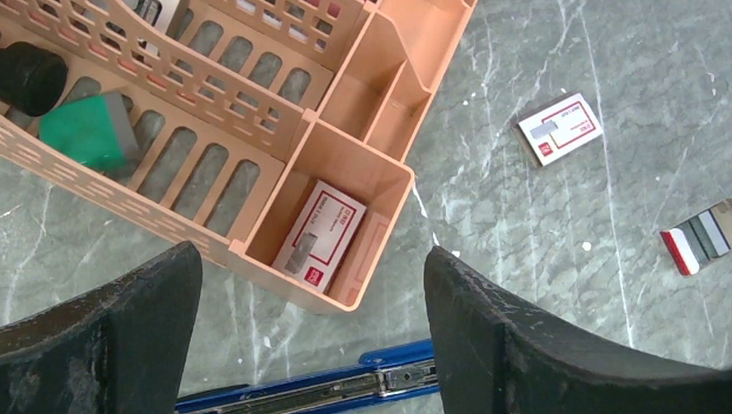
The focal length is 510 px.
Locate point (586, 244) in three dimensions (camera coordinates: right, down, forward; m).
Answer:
(0.170, 0.028, 0.405)

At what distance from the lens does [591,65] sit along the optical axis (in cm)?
44.8

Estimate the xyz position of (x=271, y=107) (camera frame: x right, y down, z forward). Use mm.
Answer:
(-53, -55, 278)

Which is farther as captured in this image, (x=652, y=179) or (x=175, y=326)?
(x=652, y=179)

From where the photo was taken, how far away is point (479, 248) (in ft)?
1.24

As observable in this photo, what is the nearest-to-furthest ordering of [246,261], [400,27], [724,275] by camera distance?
[246,261]
[400,27]
[724,275]

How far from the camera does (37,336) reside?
0.07m

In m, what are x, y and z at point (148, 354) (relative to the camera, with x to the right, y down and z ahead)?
(-0.046, 0.031, 0.105)

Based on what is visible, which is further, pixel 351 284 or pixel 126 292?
pixel 351 284

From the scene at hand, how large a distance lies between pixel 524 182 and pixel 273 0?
0.755 ft

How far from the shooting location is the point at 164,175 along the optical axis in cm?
32.4

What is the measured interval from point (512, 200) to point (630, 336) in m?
0.14

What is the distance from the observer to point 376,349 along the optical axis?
1.118ft

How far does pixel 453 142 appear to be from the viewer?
39.2cm

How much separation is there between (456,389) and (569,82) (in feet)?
1.27

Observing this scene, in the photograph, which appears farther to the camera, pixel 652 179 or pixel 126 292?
pixel 652 179

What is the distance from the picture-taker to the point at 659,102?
18.10 inches

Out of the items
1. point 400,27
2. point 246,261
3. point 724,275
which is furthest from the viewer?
point 724,275

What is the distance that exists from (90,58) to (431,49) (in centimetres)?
23.4

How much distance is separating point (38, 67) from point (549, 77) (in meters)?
0.38

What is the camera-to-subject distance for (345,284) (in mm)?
296

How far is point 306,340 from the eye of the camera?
0.33 meters

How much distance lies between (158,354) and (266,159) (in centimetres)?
24.1
